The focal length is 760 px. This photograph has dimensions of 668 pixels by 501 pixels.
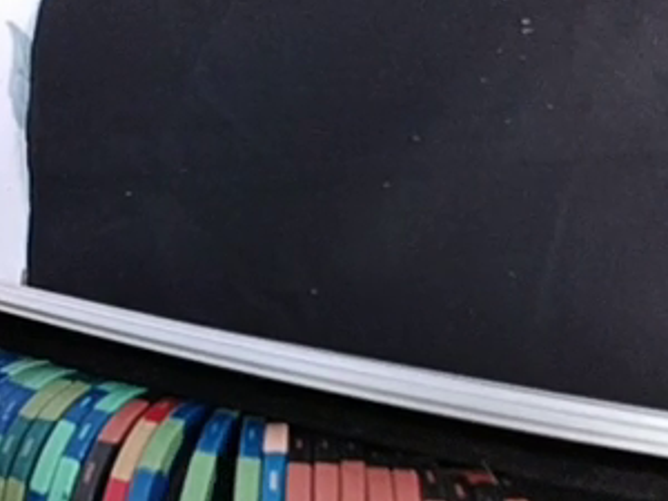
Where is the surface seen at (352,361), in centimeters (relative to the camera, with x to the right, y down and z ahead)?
(0.3, 1.5, 10.1)

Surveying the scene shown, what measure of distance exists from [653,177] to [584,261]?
1.9 cm

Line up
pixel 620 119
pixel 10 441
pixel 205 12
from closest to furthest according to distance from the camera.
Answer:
pixel 10 441 < pixel 620 119 < pixel 205 12

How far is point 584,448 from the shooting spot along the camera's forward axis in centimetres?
9.8

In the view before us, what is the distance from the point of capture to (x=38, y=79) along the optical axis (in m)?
0.158

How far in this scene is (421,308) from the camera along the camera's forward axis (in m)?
0.127

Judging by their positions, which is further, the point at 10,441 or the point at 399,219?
the point at 399,219

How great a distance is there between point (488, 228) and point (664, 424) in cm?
4.9

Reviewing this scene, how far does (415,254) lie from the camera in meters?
0.129

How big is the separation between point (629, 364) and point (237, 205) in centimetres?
7.5

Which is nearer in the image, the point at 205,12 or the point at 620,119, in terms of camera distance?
the point at 620,119

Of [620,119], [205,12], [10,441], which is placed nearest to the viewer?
[10,441]

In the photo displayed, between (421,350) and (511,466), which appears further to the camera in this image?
(421,350)

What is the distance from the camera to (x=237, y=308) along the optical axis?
0.138m

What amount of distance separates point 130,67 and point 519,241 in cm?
8.6

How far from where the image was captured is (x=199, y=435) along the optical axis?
0.104 metres

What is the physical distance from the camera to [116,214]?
0.147m

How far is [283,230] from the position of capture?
0.449 ft

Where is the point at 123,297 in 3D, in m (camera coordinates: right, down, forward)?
(-0.041, 0.009, 0.145)

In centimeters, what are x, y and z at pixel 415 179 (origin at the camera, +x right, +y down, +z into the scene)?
(1.4, -1.2, 13.1)

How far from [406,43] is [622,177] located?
1.79 inches

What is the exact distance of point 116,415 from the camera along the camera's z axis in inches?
4.09

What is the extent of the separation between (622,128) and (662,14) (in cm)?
2.3
